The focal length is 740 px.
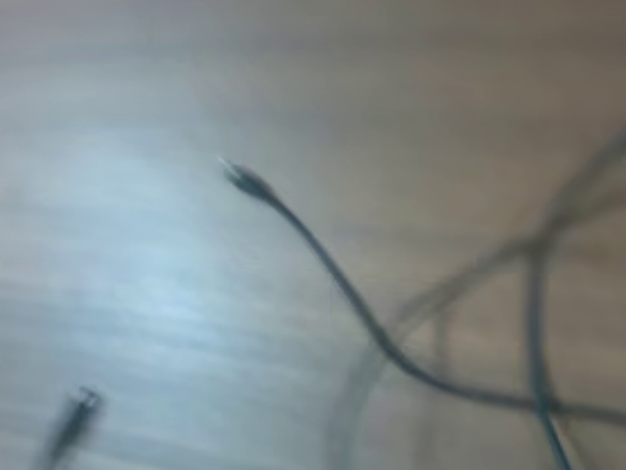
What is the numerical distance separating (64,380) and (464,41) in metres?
0.29

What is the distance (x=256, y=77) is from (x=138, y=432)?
207mm

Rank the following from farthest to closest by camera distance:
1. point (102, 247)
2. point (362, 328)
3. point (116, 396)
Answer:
point (102, 247) > point (116, 396) > point (362, 328)

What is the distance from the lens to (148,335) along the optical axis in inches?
16.01

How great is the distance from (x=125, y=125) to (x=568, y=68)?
256mm

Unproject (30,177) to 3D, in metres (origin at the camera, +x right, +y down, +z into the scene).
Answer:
(-0.178, -0.036, 0.466)

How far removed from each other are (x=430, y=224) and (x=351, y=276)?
0.05 metres

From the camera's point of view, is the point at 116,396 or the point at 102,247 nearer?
the point at 116,396

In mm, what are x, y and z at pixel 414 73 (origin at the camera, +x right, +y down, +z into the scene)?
(54, -85, 385)

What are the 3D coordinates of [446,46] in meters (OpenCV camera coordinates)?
(0.070, -0.098, 0.382)

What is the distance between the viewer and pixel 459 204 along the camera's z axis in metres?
0.36

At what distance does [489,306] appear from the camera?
34.2cm

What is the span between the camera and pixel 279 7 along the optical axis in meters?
0.43

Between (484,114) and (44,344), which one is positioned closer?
(484,114)

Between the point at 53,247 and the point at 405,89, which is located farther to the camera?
the point at 53,247

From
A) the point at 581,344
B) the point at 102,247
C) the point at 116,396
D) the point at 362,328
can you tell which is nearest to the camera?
the point at 581,344

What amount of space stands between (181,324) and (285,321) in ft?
0.20

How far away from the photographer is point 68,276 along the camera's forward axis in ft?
1.43

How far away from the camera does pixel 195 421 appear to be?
1.258 feet

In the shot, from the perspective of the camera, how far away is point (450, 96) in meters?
0.37

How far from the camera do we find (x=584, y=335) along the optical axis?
323 millimetres

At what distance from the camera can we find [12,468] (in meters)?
0.42

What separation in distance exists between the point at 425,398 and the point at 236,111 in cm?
19.3
